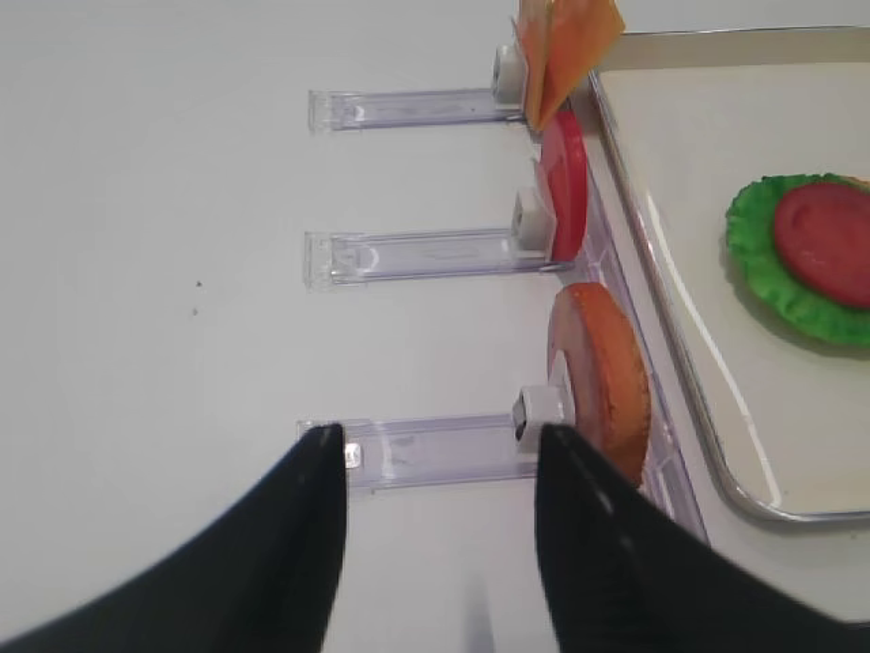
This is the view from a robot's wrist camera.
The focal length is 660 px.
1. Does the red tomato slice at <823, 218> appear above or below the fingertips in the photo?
above
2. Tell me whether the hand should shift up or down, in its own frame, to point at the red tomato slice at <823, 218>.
down
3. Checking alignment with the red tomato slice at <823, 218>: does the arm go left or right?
right
